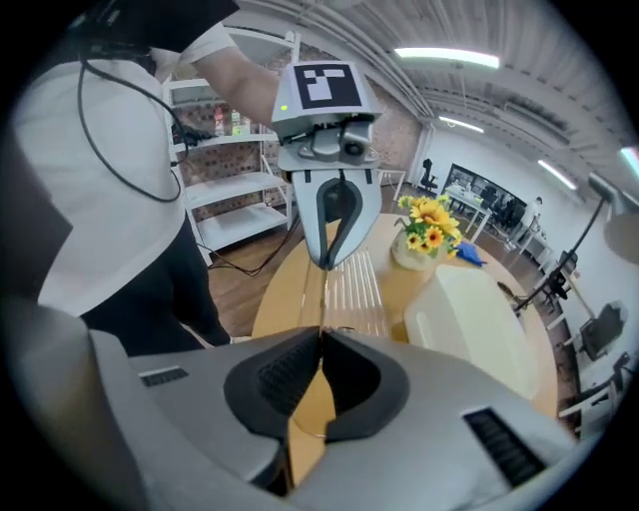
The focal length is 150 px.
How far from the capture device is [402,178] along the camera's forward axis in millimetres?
3049

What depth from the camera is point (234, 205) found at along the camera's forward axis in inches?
69.36

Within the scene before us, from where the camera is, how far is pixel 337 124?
12.3 centimetres

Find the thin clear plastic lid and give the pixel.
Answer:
(355, 287)

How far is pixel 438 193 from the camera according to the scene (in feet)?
14.637

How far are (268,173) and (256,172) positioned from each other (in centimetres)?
16.8

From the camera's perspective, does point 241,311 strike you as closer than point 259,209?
Yes

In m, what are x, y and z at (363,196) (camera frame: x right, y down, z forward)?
(0.045, -0.057, 0.143)

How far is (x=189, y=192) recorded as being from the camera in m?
1.112

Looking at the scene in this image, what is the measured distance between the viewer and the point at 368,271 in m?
0.348

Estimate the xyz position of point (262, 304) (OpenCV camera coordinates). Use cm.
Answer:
(-10.3, 9.3, 25.4)

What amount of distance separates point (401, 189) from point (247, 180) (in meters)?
4.630

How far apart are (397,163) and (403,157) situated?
43.7 cm

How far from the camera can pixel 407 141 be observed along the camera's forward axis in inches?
147.42

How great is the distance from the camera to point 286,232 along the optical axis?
1.808 m

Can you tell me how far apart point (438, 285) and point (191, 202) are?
1442 mm

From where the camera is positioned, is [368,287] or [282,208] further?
[282,208]

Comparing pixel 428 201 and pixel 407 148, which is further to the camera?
pixel 407 148
